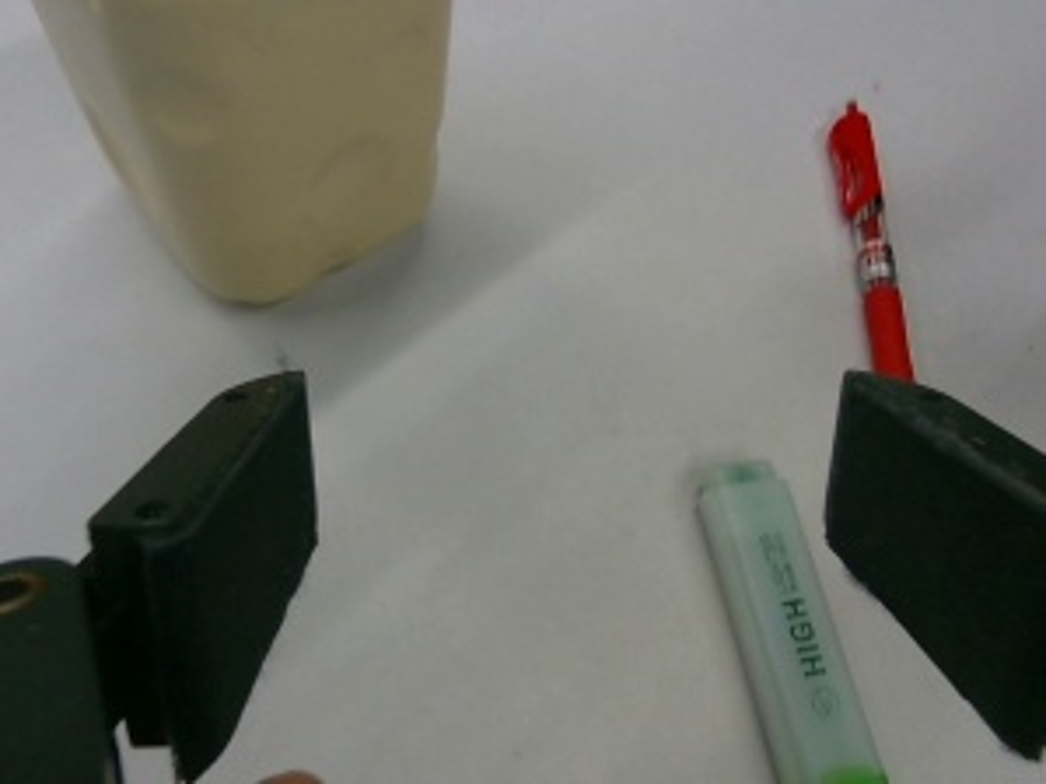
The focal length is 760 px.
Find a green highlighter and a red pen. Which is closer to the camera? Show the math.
Green highlighter: at (823, 747), depth ≈ 18.0 cm
Red pen: at (851, 148), depth ≈ 28.9 cm
Compare the depths: 18.0 < 28.9
Answer: green highlighter
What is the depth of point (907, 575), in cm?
8.4
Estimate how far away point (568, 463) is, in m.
0.223
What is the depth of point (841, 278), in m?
0.271
